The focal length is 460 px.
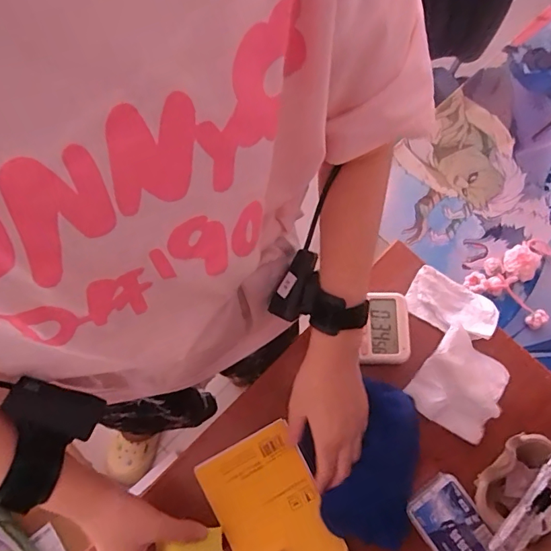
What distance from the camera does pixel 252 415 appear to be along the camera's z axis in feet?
1.606

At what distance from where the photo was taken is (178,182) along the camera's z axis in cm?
23.4

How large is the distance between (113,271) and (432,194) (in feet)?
1.724

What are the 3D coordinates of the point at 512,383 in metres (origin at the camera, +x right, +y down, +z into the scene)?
(0.268, 0.122, 0.494)

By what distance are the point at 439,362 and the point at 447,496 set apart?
0.133 meters

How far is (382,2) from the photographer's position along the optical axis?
0.256 metres

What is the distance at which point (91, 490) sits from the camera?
15.08 inches

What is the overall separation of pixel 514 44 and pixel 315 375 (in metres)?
0.727

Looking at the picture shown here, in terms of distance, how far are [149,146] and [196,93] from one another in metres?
0.031

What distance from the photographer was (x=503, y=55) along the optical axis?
759mm

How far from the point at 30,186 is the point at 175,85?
7.3cm

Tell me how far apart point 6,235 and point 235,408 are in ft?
1.118

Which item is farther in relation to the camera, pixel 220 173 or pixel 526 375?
pixel 526 375

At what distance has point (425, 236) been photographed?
2.102 feet

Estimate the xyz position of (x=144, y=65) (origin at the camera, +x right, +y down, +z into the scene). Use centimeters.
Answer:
(-5.0, -8.0, 18.2)

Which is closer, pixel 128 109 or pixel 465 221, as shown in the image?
pixel 128 109

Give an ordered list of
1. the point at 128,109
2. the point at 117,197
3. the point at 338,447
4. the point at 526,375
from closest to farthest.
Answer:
the point at 128,109
the point at 117,197
the point at 338,447
the point at 526,375

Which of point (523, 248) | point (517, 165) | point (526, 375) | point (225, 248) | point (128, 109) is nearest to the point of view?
point (128, 109)

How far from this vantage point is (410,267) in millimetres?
553

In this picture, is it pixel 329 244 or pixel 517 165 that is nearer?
pixel 329 244

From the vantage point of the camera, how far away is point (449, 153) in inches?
27.22

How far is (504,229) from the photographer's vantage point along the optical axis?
0.642 metres

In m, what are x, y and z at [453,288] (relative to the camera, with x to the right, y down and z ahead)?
(0.211, 0.016, 0.527)
